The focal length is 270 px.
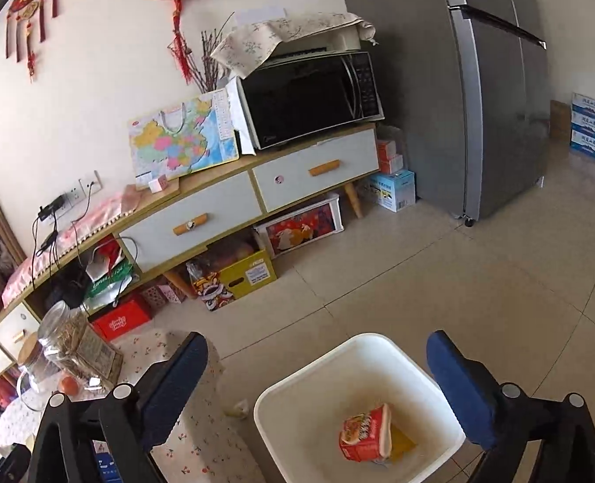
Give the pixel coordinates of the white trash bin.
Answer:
(274,417)

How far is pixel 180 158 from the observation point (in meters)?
0.896

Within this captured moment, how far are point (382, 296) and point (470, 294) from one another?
27.1 centimetres

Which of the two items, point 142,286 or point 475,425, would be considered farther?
point 142,286

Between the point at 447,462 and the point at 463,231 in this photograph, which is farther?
the point at 463,231

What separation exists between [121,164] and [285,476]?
1.107 m

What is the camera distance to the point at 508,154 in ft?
2.519

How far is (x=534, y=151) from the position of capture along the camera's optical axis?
2.819 ft

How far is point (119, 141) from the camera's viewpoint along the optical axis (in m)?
0.839

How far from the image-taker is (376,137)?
95.9cm

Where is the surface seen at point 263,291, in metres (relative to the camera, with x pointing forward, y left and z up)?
(0.917, 0.119, -0.172)

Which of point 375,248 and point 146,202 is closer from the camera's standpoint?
point 146,202

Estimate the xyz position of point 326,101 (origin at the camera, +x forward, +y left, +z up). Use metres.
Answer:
(0.784, -0.086, 0.453)

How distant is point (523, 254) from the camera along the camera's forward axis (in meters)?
0.703

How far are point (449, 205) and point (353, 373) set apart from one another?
2.800 feet

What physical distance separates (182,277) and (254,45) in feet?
2.680

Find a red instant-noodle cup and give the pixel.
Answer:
[364,432]

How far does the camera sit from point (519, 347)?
0.471 m

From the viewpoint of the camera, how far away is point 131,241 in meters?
0.759
